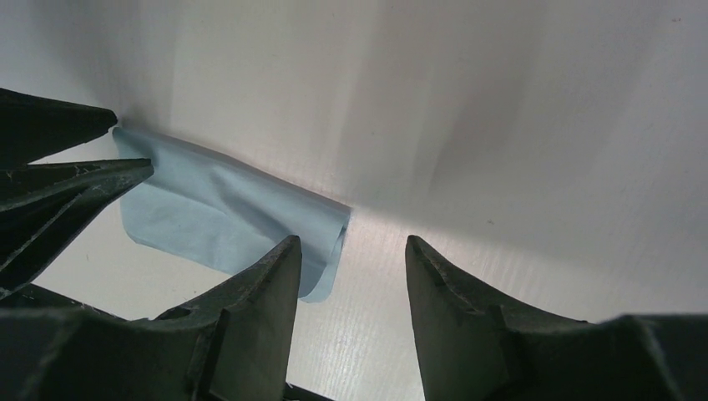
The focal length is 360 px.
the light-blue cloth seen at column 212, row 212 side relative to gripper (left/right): left
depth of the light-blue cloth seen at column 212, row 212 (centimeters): 20
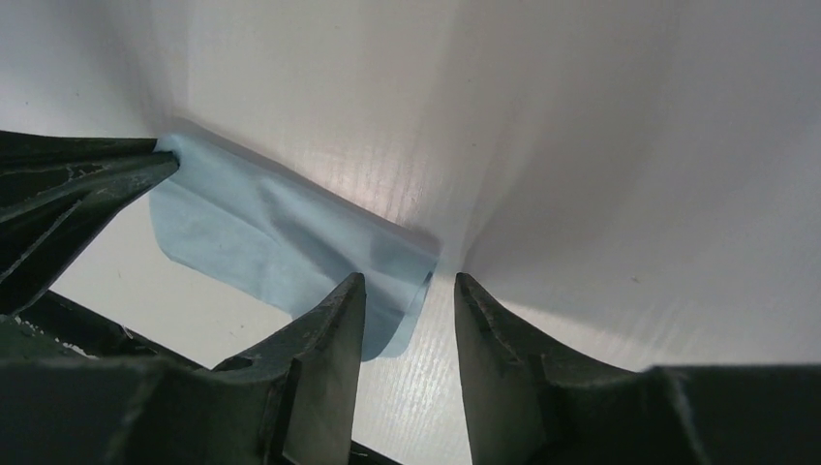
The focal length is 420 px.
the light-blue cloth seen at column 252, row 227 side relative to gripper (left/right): left
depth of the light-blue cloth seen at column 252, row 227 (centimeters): 17
